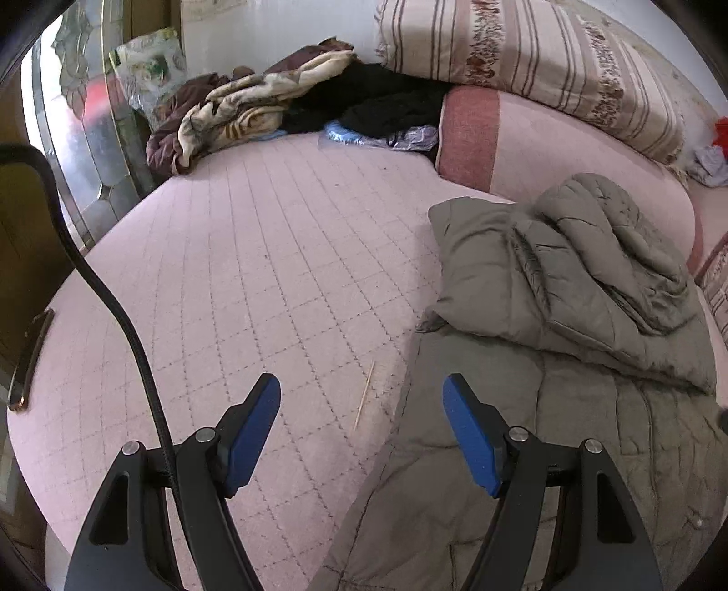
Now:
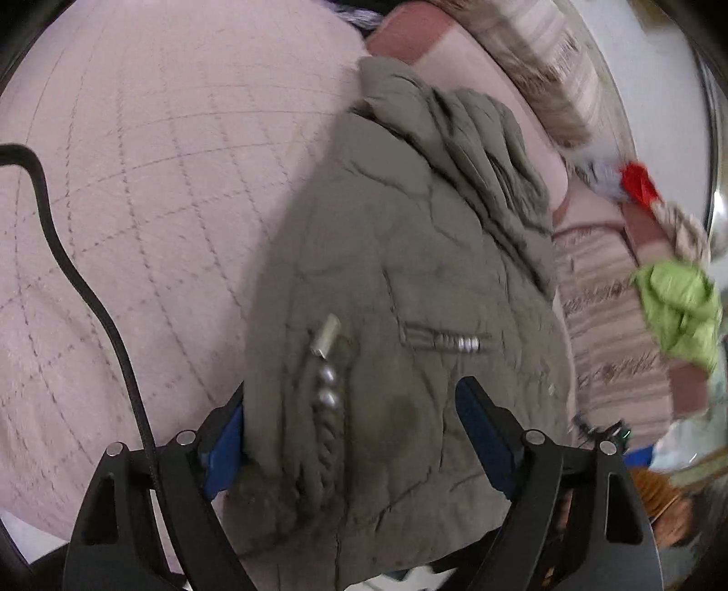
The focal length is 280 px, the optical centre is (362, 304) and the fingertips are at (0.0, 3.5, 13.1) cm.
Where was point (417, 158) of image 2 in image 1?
[513, 360]
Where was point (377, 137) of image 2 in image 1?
[457, 357]
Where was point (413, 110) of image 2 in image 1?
[493, 296]
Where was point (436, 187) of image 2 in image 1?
[547, 385]
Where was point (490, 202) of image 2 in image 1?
[621, 357]
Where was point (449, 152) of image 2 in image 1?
[554, 331]
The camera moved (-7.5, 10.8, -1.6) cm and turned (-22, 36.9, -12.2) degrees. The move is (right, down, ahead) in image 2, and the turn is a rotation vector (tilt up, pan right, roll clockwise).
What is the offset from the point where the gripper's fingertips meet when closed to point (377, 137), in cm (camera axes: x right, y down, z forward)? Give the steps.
In image 1: (457, 357)
Lens distortion: too large to triangulate
Depth by eye: about 20.1 cm
Right of the camera: about 1.3 cm
Down from the camera: about -13.7 cm
From the fingertips = (right, down, depth) - fingertips = (1.3, -13.7, 20.1) - (0.0, 3.5, 13.1) = (1.3, -17.2, 7.0) cm
Is that point where the fingertips would close? no
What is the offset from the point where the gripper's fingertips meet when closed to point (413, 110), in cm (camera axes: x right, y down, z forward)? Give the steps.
In image 1: (493, 296)
Lens distortion: large, but it has little effect on this depth
Corrected for the turn = (493, 296) rotated by (22, -36.9, 12.2) degrees = (316, 193)
Disparity in x = 316 - 413 = -97 px
Pixels from centre = 316 - 362 = -46 px
Depth = (focal length * move right - pixels from centre * move ahead) / disparity = (280 * (-7.5) - (-46) * (-1.6)) / (-97) = (-2100 - 73.6) / (-97) = -2173.6 / (-97) = 22.4 cm
Right of the camera: about 5.0 cm
Down from the camera: about -19.1 cm
From the fingertips = (right, down, depth) - fingertips = (5.0, -19.1, 22.4) - (0.0, 3.5, 13.1) = (5.0, -22.6, 9.3) cm
Is that point where the fingertips would close? no
